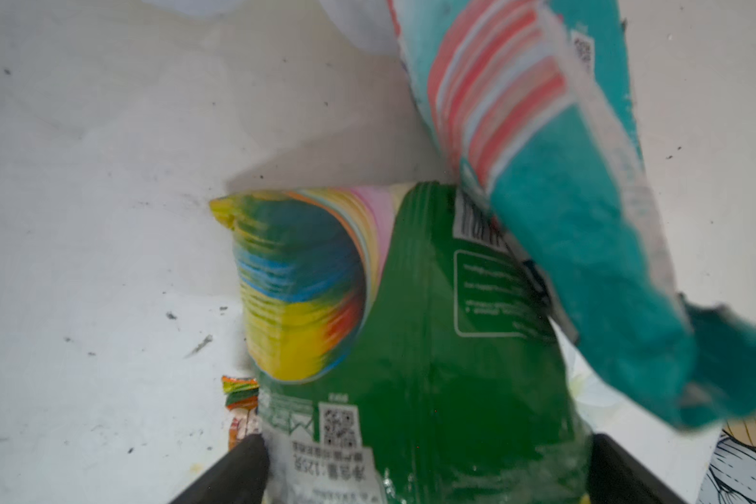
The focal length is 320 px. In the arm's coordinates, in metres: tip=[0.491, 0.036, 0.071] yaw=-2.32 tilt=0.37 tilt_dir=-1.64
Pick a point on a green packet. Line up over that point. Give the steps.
Green packet: at (423, 429)
Where the gripper would land: (422, 453)
Gap right in the picture ≈ -0.005 m
Gap up in the picture ≈ 0.020 m
Picture right, in the arm's axes = (cos(yaw), sin(yaw)) = (cos(-2.32), sin(-2.32)) = (-0.681, -0.732)
Picture up, in the arm's axes = (-sin(yaw), cos(yaw)) = (0.732, -0.681)
Move = gap right × picture right + gap up × picture up = -0.005 × (-0.681, -0.732) + 0.020 × (0.732, -0.681) = (0.018, -0.010) m
Target = tip + move = (0.491, 0.036) + (0.018, -0.010) = (0.509, 0.026) m
Length of the move = √(0.018² + (-0.010)²) = 0.021 m
Lined up before moving (within 0.02 m)? 0.021 ≥ 0.02, so no
